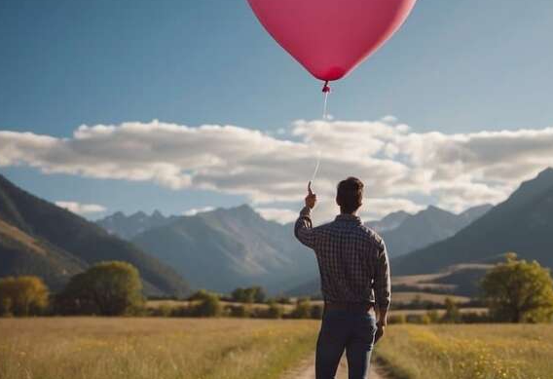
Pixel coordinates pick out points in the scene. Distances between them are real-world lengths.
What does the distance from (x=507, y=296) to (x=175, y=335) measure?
134ft

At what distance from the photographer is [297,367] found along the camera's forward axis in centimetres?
1650

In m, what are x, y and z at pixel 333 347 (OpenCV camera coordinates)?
(0.59, 1.59, 5.59)

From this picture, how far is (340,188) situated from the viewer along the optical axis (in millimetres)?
5963

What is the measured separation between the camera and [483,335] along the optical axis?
28.1 meters

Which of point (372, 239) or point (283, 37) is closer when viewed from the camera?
point (372, 239)

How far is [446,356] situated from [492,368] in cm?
417

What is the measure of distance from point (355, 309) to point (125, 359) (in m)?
9.38

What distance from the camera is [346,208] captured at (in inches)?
232

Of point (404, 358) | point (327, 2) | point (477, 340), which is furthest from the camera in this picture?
point (477, 340)

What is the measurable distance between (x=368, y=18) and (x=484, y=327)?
38578 mm

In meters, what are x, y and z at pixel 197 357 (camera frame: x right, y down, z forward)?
(-2.08, 4.54, 15.49)

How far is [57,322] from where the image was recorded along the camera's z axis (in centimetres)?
5598

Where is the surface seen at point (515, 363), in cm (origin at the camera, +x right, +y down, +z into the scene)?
(555, 404, 1228)

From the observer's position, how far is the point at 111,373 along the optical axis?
10352mm

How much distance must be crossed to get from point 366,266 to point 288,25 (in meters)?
3.52

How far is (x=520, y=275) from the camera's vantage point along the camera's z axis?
56081 mm

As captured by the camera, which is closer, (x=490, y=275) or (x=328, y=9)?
(x=328, y=9)

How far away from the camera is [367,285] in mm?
5601

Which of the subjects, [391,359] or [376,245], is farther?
[391,359]

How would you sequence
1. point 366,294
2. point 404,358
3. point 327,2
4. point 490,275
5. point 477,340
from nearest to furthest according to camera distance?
point 366,294 → point 327,2 → point 404,358 → point 477,340 → point 490,275

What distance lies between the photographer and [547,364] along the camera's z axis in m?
12.7

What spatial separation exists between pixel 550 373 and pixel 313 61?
8242mm
